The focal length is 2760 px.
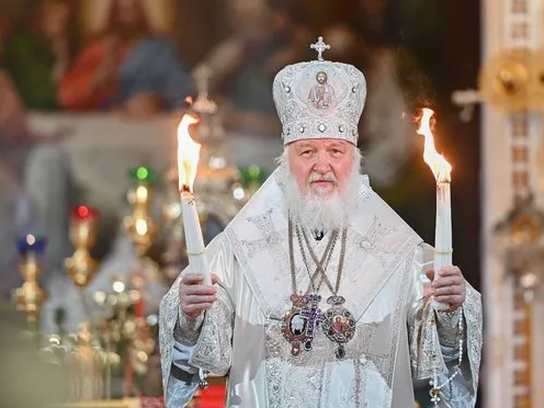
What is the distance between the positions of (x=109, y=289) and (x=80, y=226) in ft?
4.69

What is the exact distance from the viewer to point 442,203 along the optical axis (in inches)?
338

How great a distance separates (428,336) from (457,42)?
12003 mm

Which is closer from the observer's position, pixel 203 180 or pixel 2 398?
pixel 2 398

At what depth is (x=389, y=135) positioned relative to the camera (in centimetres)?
2225

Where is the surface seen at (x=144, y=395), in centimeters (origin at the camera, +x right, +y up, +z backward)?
(-65, -97, -1408)

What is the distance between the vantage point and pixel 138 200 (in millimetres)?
16399

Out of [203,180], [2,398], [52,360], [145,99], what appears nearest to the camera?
[2,398]

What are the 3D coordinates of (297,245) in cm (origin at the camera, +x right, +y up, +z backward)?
(9, -15, -979)

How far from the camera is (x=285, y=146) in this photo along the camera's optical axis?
9833mm

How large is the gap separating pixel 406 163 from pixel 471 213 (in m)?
1.38

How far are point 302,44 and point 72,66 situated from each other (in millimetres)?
1944

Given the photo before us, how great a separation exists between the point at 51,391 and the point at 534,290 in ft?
29.1

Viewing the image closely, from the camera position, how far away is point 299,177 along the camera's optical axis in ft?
31.6

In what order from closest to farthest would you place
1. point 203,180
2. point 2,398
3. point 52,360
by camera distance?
point 2,398 < point 52,360 < point 203,180

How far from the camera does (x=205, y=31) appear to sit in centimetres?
2311

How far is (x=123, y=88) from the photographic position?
23.2 meters

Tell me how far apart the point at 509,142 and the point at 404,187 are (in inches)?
61.3

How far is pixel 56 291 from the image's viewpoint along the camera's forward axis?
68.7 ft

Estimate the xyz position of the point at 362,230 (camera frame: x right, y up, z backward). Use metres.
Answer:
(0.32, -0.10, -9.81)

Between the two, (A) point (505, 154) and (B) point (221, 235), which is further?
(A) point (505, 154)

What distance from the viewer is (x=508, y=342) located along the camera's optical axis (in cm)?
2018

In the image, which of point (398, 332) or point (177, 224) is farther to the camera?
point (177, 224)
